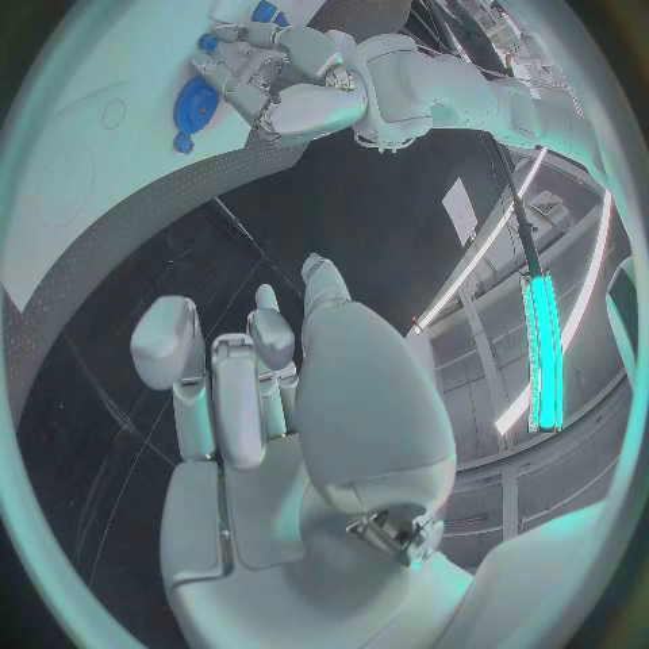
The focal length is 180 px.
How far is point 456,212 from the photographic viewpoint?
2.728ft

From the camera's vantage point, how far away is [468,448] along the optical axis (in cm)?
174.9

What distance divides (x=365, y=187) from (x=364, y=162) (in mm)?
102

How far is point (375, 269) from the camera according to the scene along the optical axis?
979 mm

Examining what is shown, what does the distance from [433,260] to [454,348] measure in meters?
2.142

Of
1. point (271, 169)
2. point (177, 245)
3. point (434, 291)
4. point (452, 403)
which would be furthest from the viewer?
point (452, 403)

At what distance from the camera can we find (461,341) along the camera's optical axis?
7.571 ft

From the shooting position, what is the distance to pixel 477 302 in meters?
2.137

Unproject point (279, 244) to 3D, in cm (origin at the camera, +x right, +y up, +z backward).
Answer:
(-20.8, 33.6, -91.2)

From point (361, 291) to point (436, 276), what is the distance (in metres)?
0.495

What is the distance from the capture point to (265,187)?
2.591 ft

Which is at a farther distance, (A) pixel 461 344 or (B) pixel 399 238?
(A) pixel 461 344

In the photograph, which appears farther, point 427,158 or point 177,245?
point 427,158

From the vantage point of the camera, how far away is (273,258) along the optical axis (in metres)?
0.943

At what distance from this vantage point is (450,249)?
918mm

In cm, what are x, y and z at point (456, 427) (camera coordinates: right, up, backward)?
(198.3, -120.4, -201.9)

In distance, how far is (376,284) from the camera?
1015 millimetres

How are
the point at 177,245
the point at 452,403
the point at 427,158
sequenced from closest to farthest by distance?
the point at 177,245, the point at 427,158, the point at 452,403

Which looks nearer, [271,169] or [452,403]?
[271,169]

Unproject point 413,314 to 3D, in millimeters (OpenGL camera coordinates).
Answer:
(610, 48, -1086)

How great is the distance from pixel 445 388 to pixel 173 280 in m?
3.284

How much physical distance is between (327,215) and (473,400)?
2.721m

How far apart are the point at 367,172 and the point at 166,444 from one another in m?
1.270
